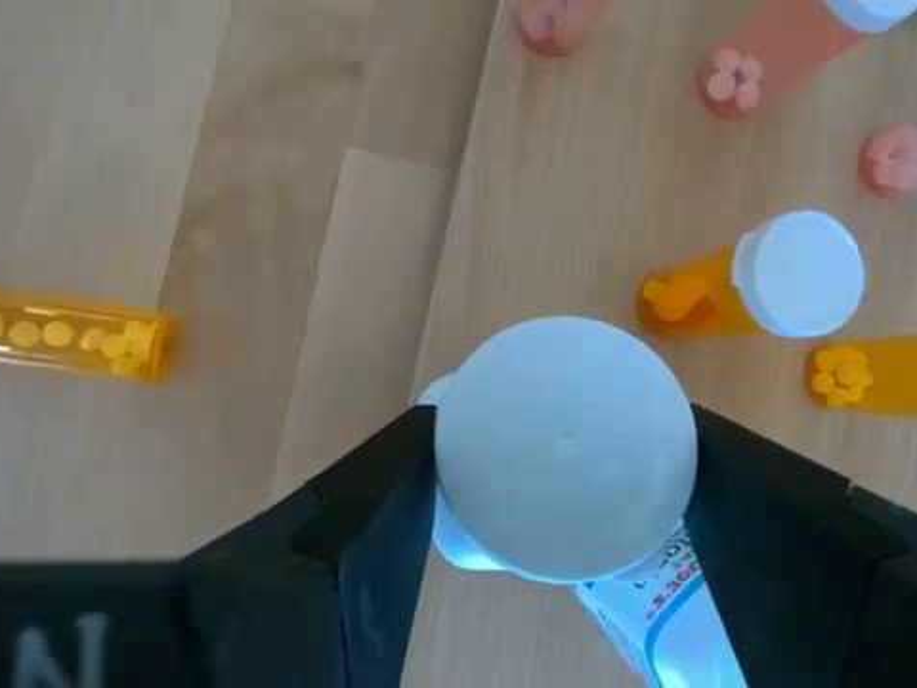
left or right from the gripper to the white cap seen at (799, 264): right
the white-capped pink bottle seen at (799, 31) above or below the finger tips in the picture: above
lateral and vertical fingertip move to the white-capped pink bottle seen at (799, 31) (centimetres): 7 right; 7 up
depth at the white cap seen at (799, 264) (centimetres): 13
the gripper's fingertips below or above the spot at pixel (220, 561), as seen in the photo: above
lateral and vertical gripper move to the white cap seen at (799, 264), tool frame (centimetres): 5 right; 3 up
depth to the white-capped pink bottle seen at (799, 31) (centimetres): 15
